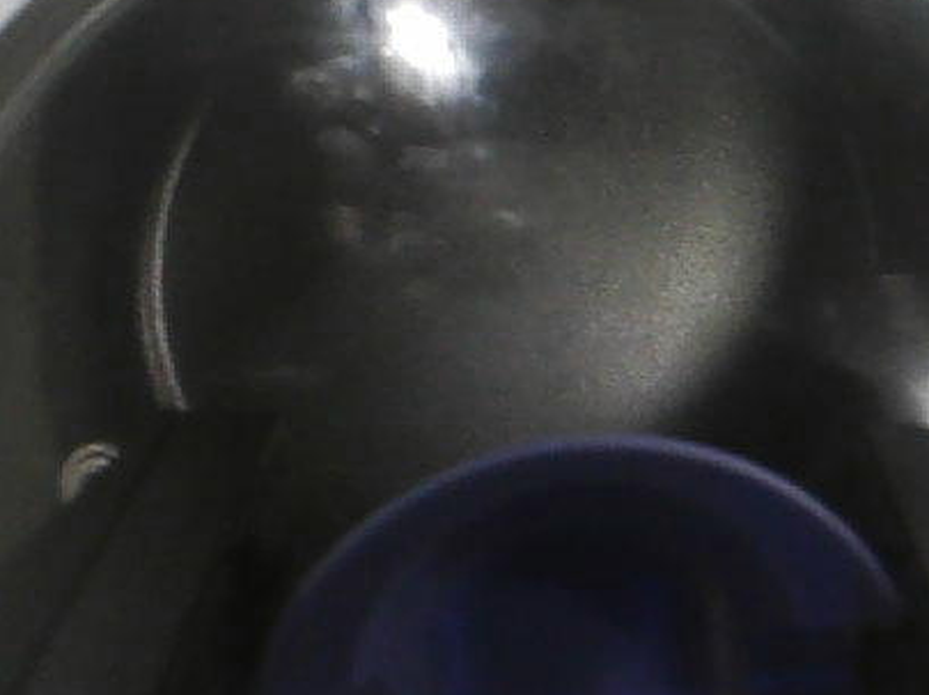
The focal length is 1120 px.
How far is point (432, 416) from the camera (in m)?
0.22
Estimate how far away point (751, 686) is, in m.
0.10
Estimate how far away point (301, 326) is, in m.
0.22
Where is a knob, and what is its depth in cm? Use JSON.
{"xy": [583, 620], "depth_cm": 10.6}
